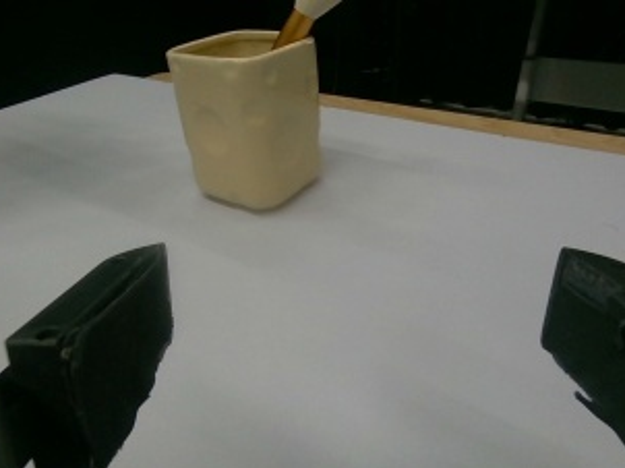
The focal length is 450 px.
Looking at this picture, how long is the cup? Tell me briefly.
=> At its longest, the cup measures roughly 13.7 cm.
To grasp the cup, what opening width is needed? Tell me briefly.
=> The real-world width of the cup is close to 9.8 cm.
